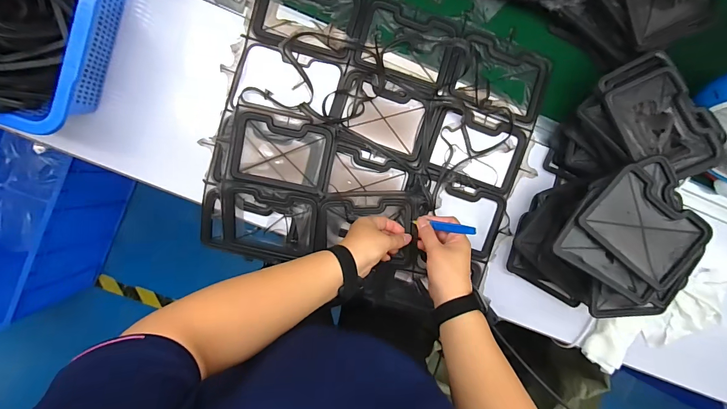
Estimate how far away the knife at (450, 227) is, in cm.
52.5
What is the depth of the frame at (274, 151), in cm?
56.3
